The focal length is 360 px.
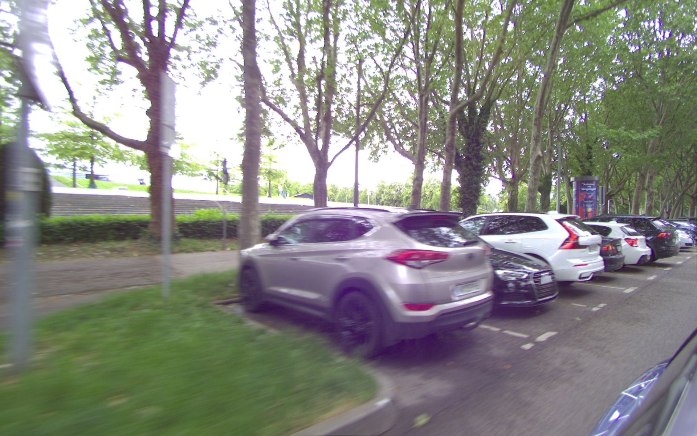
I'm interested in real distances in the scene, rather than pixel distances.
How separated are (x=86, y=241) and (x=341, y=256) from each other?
1194 centimetres

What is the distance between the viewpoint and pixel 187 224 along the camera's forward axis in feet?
47.6

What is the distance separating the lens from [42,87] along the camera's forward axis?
3128 millimetres

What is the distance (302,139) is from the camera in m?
17.6

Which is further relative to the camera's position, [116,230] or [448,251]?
[116,230]

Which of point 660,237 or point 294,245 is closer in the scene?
point 294,245

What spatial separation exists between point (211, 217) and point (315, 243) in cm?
1172

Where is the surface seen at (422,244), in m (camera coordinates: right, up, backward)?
(0.79, -0.30, -3.63)

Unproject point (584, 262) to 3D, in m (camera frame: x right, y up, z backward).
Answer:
(4.55, -0.87, -6.80)

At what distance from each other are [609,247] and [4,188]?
17.1 meters

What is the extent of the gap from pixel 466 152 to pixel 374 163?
8727 mm

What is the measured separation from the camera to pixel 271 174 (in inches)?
1898

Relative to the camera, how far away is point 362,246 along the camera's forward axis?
403 centimetres

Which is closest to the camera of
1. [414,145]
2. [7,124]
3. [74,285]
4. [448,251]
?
[448,251]

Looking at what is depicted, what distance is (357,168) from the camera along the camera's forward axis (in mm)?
19065

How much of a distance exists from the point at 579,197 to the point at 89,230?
2698cm

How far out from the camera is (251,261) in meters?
5.92

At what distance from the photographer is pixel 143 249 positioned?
11.8 metres

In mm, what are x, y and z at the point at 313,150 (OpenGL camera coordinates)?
(-1451, 2947, -17413)

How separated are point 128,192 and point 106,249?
17.4m

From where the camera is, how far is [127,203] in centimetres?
2207

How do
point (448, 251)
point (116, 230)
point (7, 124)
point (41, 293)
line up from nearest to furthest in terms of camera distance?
point (448, 251), point (41, 293), point (116, 230), point (7, 124)

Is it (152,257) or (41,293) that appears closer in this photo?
(41,293)
